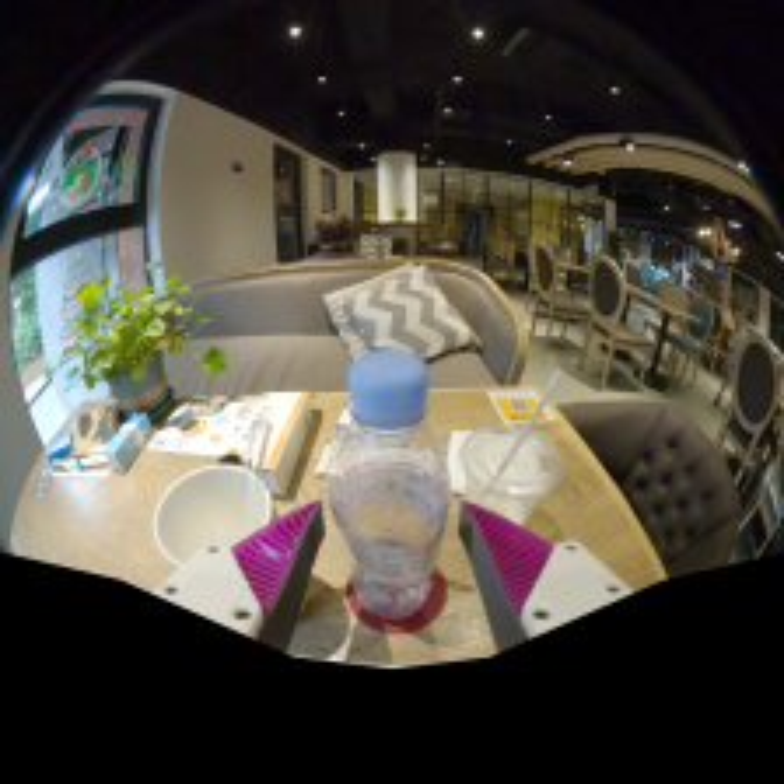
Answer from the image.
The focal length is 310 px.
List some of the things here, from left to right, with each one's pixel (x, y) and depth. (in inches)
- white bowl: [215, 505]; 7.4 in
- grey sofa: [274, 323]; 53.3 in
- grey zigzag pillow: [411, 313]; 44.4 in
- red round coaster: [439, 589]; 9.1 in
- yellow card: [516, 407]; 19.4 in
- clear plastic cup: [537, 467]; 8.9 in
- wooden dining chair: [554, 302]; 98.1 in
- wooden dining chair: [607, 323]; 70.5 in
- green potted plant: [614, 246]; 175.2 in

